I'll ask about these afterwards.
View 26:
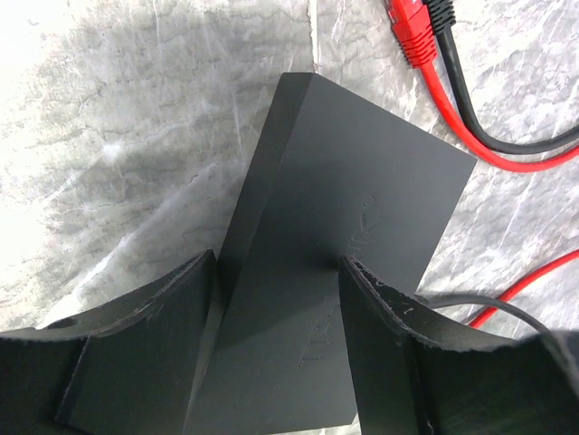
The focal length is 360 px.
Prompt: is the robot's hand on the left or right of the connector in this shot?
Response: Left.

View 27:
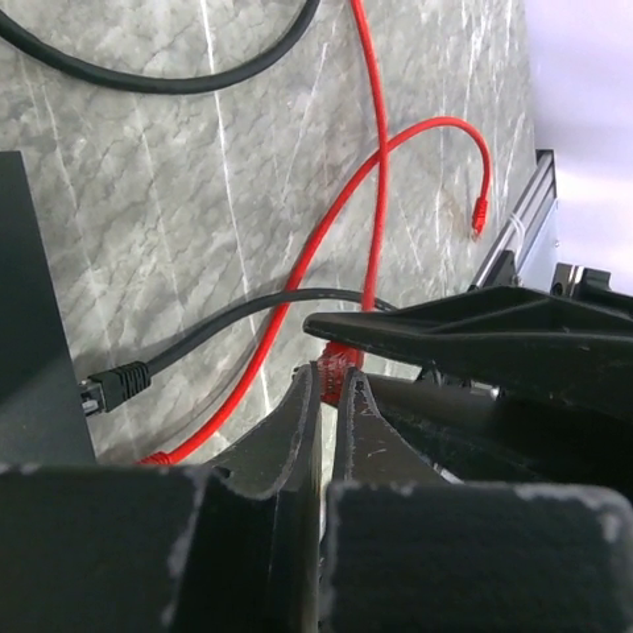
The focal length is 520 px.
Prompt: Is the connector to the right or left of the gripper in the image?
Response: Left.

